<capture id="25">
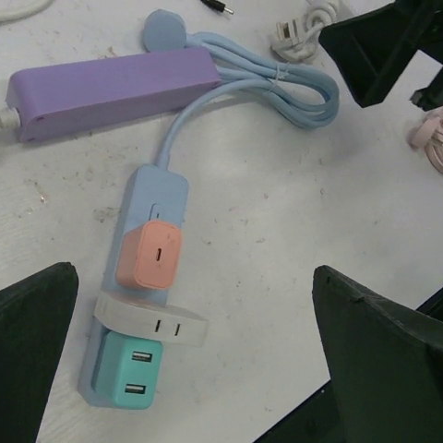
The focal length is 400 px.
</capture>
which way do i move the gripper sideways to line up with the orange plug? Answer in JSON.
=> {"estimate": "left"}
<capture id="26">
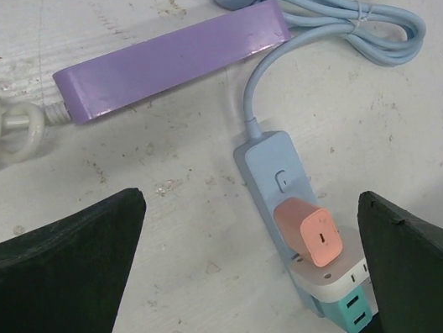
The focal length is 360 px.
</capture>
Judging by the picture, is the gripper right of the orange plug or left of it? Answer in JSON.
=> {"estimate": "left"}
